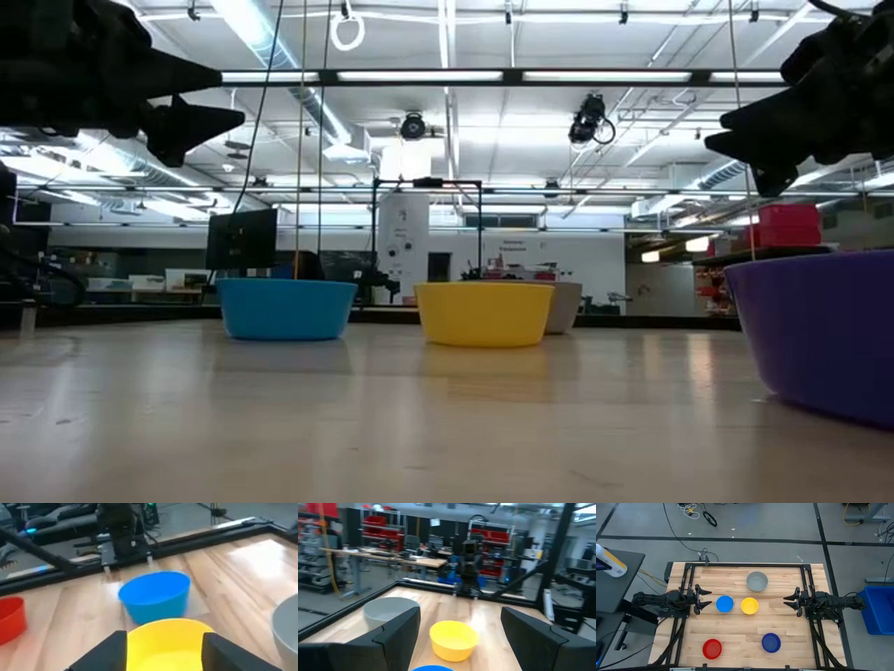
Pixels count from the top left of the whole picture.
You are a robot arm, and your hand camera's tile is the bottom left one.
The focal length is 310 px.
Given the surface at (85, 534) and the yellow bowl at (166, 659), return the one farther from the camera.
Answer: the surface at (85, 534)
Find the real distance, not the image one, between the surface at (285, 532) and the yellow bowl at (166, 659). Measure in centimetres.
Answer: 48.0 centimetres
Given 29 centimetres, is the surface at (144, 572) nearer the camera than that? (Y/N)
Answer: N
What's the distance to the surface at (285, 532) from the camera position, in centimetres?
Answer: 70.8 centimetres
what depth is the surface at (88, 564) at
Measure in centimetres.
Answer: 77.0 centimetres
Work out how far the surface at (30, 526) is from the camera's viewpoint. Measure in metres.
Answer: 1.141 metres
